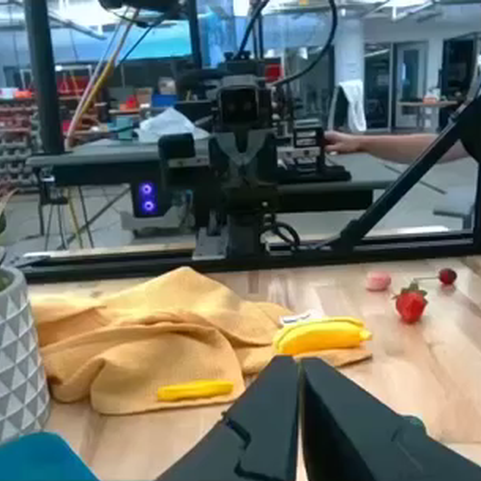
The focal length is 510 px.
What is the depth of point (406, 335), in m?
0.513
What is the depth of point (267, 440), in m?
0.068
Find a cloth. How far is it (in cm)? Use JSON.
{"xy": [174, 331], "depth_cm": 46.8}
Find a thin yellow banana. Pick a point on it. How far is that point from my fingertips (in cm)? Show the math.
Where the fingertips would meet: at (298, 378), depth ≈ 11.0 cm
Thin yellow banana: at (325, 333), depth ≈ 47.2 cm
Forward = object depth - fingertip depth = 47.2 - 11.0 = 36.2 cm
Right of the fingertips ≈ 5.9 cm
Down from the fingertips ≈ 2.2 cm
Straight-line distance = √(forward² + right² + down²) = √(36.2² + 5.9² + 2.2²) = 36.7 cm
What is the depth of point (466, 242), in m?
0.747
